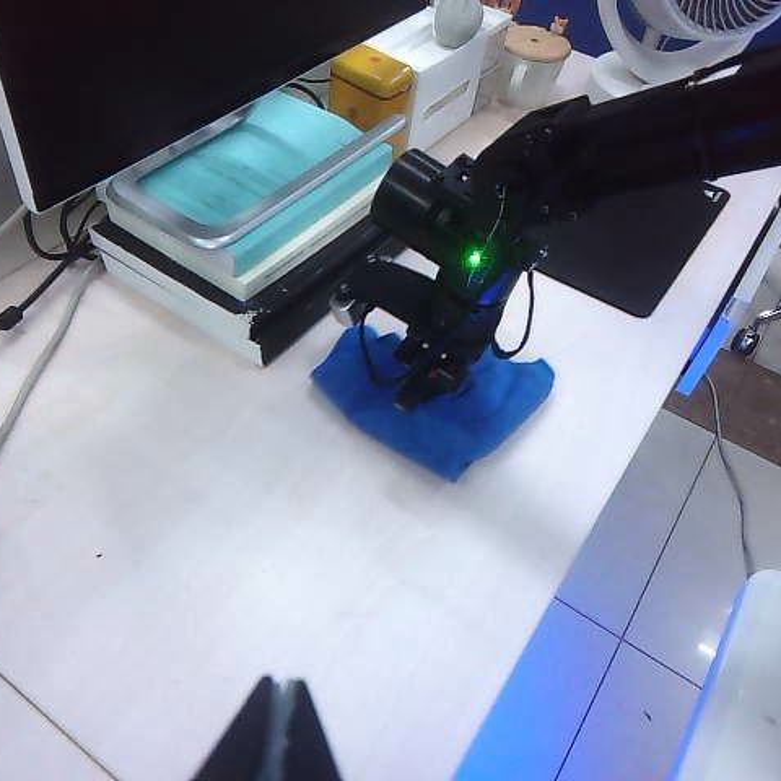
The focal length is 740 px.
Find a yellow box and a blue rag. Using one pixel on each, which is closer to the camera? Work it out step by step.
Yellow box: at (370, 90), depth ≈ 82.8 cm
Blue rag: at (454, 430), depth ≈ 63.1 cm
Compare the depths: 63.1 < 82.8
Answer: blue rag
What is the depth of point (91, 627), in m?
0.516
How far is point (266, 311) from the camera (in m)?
0.675
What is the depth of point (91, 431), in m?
0.627
